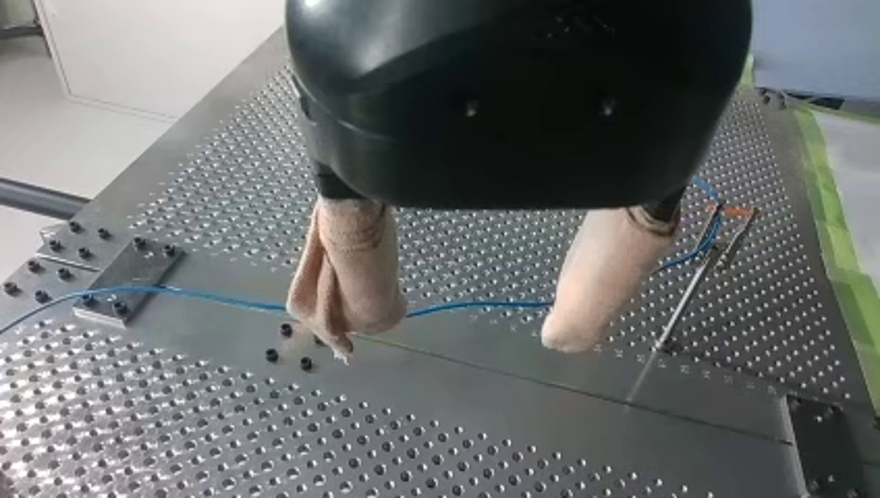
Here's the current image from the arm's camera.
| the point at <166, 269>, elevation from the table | 0.0 centimeters |
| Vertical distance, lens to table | 43.7 centimeters |
